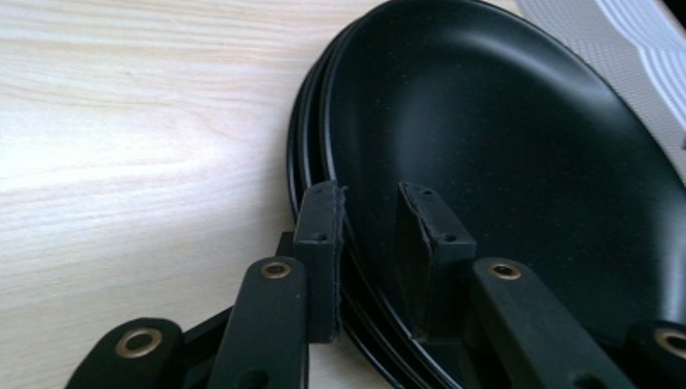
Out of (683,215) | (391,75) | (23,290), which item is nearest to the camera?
(23,290)

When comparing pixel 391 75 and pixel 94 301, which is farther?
pixel 391 75

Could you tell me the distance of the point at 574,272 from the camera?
0.619 ft

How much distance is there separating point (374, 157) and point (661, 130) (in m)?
0.331

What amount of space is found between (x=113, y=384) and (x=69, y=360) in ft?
0.286

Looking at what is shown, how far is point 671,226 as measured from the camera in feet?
0.657

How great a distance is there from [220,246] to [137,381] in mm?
97

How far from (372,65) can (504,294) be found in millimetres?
132

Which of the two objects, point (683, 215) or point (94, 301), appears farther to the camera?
point (683, 215)

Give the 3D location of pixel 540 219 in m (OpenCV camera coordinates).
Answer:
(0.104, 0.013, 0.195)

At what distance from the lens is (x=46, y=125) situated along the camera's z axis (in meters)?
0.137

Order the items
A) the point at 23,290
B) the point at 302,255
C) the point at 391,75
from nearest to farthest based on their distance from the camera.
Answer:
the point at 302,255
the point at 23,290
the point at 391,75

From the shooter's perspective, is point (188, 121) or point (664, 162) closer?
point (188, 121)

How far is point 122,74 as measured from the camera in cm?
15.8

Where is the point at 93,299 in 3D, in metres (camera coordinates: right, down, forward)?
(-0.084, 0.035, 0.122)

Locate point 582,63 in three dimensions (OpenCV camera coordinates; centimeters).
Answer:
(14.2, -7.8, 22.1)

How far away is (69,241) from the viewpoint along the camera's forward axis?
12.5 centimetres

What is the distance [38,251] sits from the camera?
0.396 ft

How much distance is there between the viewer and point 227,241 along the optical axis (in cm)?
14.7

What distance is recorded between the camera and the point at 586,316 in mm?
181

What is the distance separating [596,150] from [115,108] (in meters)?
0.251

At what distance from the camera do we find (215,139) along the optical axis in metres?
0.163

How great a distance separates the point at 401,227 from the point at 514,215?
0.392ft
